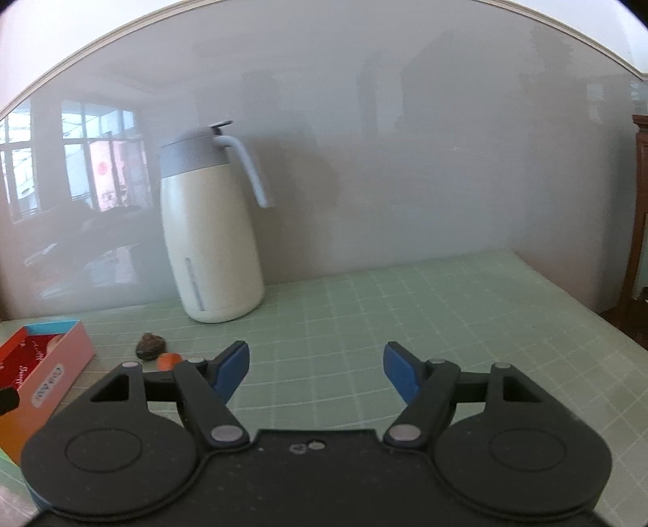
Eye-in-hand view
From where the camera is, is the spot at (268, 29) the more distant one compared to the spot at (526, 170)? True or false?
false
Does the spot at (101, 368) appear deeper in the image than the spot at (305, 164)? True or false?
false
What's the 3D distance the spot at (268, 29) to the spot at (305, 164), in mm?
255
distance from camera to the spot at (517, 193), in mm?
493
Kindly provide the distance between the spot at (517, 193) and the spot at (526, 170). [mm]
55
Give an estimate of the distance between the spot at (101, 368) and the spot at (521, 270). [mm]
664
How far from the camera would you say the spot at (360, 272) is, in mm?
509
